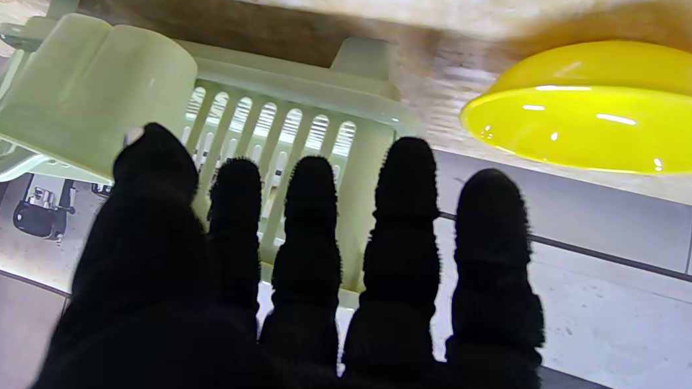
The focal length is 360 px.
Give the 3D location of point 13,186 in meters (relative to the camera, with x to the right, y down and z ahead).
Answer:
(-0.655, -0.015, 0.651)

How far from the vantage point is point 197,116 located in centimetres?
27.5

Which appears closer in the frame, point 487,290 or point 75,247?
point 487,290

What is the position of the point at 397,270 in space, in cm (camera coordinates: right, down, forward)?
(1.4, 2.2, 10.5)

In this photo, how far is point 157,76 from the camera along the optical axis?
0.721 ft

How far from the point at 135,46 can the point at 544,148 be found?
29.0 centimetres

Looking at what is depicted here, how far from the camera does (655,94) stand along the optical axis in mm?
166

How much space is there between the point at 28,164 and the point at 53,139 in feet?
0.369

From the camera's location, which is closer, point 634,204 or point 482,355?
point 482,355

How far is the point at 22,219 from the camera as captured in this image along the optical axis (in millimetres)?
649

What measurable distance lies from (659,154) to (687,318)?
38.4 centimetres

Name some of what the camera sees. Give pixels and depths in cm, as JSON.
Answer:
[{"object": "pale green dishrack", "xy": [283, 119], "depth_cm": 26.5}, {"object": "yellow bowl", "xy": [607, 114], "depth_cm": 25.0}]

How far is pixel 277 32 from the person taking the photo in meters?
0.297

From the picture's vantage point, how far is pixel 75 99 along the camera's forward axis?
20.7 cm

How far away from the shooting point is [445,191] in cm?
55.6

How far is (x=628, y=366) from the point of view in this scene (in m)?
0.494

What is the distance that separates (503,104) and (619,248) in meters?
0.389

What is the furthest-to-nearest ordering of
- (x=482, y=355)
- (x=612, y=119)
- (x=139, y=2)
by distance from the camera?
(x=139, y=2) > (x=612, y=119) > (x=482, y=355)
